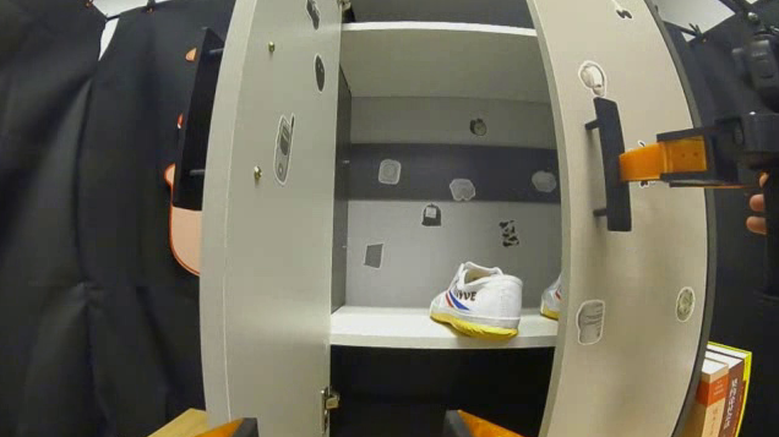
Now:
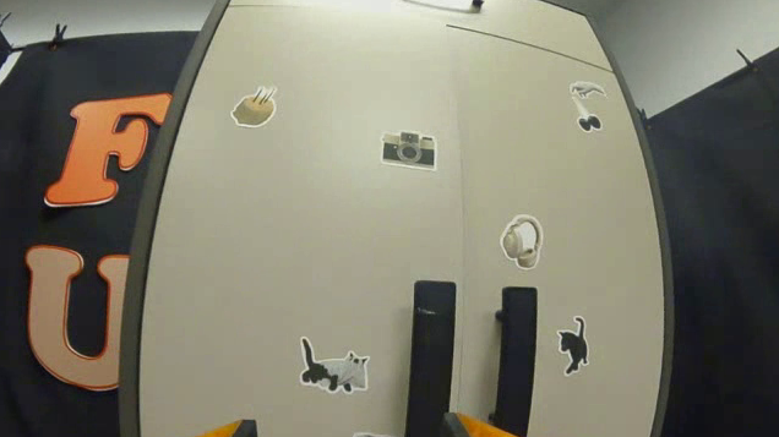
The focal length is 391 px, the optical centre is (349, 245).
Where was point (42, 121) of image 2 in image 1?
[158, 73]
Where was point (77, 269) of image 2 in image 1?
hidden
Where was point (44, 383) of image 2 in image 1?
[184, 289]
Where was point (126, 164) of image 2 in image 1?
hidden
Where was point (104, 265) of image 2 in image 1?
hidden
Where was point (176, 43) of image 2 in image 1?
out of view
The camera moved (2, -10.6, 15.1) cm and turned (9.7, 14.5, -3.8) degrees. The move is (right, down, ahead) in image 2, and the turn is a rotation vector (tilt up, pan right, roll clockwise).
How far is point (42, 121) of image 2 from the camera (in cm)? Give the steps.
Match in image 1: (158, 73)
Lens distortion: too large to triangulate
Depth: about 73.1 cm
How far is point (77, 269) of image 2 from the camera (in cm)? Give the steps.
Match in image 1: hidden, so can't triangulate
Depth: about 68.4 cm
